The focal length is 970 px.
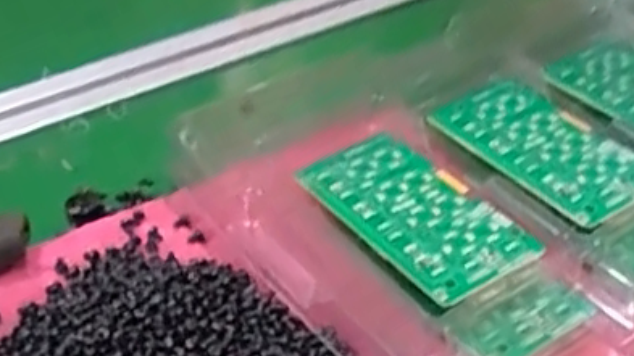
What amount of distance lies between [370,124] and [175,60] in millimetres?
139

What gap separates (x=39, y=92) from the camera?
0.49 metres

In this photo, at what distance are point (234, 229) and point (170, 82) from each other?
15.8cm

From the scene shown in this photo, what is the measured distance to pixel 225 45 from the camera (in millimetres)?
514

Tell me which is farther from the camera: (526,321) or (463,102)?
(463,102)

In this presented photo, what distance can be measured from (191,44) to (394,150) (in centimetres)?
16.9

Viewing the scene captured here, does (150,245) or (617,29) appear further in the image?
(617,29)

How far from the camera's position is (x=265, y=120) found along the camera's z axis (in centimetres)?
44.5

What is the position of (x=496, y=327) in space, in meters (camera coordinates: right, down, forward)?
(0.061, 0.051, 0.326)

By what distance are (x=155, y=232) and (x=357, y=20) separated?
0.20 m

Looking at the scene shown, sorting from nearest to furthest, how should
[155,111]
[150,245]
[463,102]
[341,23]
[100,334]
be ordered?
1. [100,334]
2. [150,245]
3. [463,102]
4. [155,111]
5. [341,23]

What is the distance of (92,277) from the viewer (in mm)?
356

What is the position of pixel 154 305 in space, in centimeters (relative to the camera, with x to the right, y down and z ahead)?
(-5.6, 4.4, 33.5)

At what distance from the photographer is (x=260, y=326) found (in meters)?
0.34

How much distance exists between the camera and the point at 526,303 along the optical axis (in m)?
0.33

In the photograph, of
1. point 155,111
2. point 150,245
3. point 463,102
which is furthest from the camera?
point 155,111

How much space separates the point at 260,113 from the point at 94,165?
0.08 meters

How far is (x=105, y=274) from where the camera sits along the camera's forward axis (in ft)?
1.17

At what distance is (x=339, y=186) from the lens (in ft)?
1.22

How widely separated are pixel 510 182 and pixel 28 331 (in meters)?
0.19

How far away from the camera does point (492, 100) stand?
42.2 cm

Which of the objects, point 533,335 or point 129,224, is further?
point 129,224

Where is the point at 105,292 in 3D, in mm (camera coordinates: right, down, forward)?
(-75, 41, 344)
